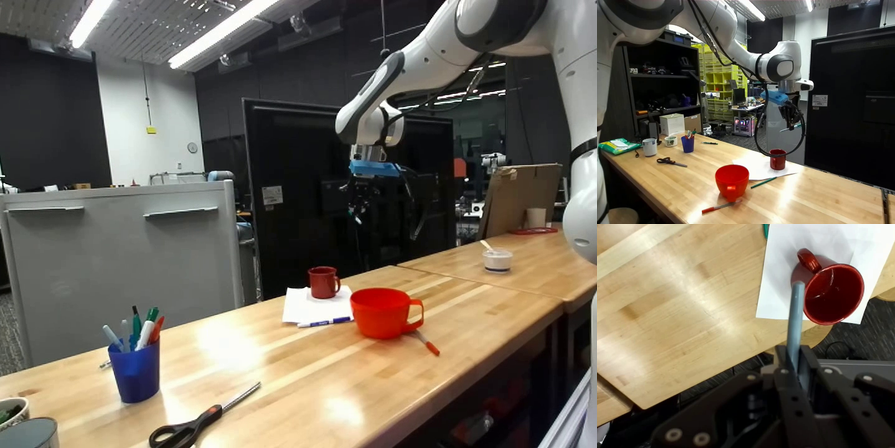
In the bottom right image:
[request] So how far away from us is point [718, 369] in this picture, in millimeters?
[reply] 444 mm
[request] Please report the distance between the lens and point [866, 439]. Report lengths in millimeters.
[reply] 74 mm
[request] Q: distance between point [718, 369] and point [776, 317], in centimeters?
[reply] 14.8 cm
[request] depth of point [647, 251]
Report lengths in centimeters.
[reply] 33.2 cm
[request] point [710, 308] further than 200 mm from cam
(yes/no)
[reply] Yes
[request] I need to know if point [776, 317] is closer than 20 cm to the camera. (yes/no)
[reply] No
